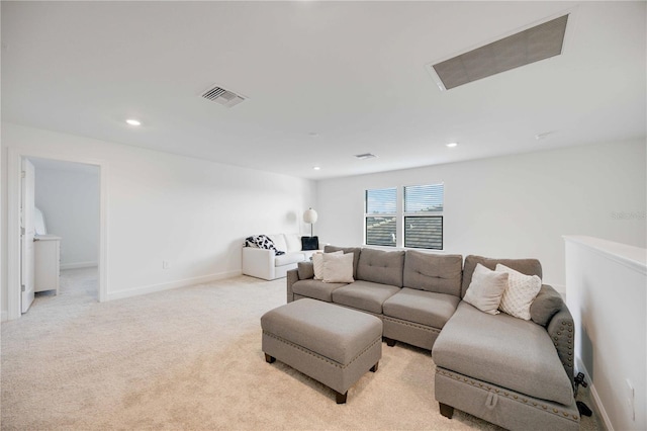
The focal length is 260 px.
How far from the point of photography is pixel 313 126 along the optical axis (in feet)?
10.2

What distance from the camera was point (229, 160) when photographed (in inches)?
191

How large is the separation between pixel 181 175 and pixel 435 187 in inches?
197

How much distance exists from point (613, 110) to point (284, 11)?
3.43 metres

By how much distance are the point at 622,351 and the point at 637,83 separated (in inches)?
85.5

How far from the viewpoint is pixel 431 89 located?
2.18 meters

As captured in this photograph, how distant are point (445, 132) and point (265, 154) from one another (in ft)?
9.16

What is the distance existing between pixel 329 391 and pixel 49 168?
784cm

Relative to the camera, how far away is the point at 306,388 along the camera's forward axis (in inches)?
73.1

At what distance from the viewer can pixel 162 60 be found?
5.86 ft

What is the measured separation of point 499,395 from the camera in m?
1.44

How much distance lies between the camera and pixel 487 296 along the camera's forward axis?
84.9 inches

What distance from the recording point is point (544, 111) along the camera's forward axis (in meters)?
2.64

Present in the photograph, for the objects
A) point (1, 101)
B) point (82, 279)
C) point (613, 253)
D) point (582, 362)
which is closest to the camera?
point (613, 253)

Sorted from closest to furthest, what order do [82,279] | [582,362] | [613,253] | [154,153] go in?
1. [613,253]
2. [582,362]
3. [154,153]
4. [82,279]

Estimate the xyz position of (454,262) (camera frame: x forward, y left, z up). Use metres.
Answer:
(2.71, -1.38, -0.50)

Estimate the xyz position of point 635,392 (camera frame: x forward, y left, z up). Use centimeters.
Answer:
(118, -144, -81)

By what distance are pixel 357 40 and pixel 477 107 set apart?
163 cm

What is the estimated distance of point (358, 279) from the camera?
328cm

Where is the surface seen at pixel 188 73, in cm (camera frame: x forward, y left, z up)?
(195, 103, 108)

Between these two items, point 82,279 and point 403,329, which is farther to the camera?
point 82,279

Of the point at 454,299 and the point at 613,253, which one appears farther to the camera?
the point at 454,299

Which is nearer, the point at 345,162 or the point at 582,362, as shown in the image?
the point at 582,362
